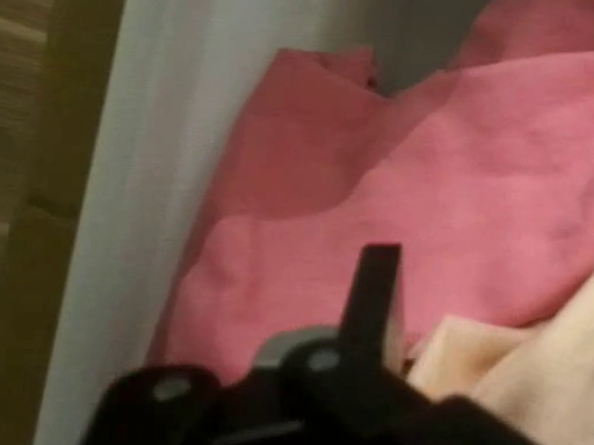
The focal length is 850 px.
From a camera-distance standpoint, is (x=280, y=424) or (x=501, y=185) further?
(x=501, y=185)

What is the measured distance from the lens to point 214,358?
9.87 inches

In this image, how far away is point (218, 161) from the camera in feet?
0.928

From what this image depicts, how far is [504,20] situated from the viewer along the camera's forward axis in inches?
10.28

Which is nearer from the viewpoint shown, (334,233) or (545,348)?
(545,348)

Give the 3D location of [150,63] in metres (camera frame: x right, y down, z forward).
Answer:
(-0.039, -0.044, 0.244)

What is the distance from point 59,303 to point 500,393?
0.822ft

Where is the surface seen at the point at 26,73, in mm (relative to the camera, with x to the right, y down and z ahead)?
(-206, -118, 715)

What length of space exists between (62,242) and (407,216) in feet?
0.659

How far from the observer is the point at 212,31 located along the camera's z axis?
0.258 meters

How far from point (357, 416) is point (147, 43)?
16.3 centimetres

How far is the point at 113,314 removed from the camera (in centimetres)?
27.7

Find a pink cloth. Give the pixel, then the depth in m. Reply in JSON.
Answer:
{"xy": [528, 176], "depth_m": 0.232}

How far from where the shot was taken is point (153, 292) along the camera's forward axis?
28.4 centimetres

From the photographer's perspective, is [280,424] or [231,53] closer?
[280,424]

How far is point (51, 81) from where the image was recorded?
0.383 meters

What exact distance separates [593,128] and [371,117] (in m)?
0.078

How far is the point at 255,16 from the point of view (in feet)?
0.891
